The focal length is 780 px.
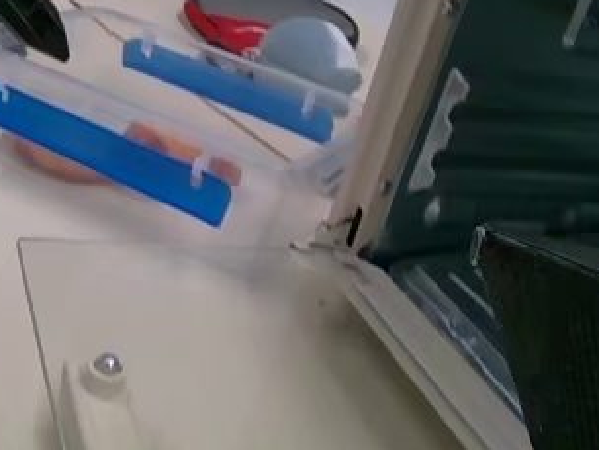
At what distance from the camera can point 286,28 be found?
59.5 cm

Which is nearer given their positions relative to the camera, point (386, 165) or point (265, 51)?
point (386, 165)

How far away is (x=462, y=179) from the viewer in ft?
1.16

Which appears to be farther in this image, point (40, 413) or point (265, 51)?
point (265, 51)

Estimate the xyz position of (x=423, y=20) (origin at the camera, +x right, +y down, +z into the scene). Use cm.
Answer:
(4.7, -7.9, 30.4)

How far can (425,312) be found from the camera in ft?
1.06

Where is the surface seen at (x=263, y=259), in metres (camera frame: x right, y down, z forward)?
(-0.019, 0.017, 0.385)

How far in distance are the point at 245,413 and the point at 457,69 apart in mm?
158

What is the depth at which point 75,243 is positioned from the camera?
35.7 cm

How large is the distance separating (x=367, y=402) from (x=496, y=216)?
0.387 feet

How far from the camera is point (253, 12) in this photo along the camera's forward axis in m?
0.75

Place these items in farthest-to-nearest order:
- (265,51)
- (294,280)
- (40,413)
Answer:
(265,51)
(294,280)
(40,413)

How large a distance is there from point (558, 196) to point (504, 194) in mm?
38

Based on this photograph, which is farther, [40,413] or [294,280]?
[294,280]

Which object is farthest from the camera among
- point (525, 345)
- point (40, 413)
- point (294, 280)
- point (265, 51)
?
point (265, 51)

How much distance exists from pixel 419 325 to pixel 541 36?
12.8 centimetres

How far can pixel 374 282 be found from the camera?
1.097 ft

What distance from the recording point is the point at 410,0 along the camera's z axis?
30.6cm

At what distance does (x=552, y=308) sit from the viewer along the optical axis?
8.9cm

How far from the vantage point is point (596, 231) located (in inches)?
16.56

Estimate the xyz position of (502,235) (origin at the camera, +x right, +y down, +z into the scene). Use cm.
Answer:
(2.5, 0.1, 10.2)

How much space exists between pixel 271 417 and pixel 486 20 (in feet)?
0.57

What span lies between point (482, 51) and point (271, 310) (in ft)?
0.46
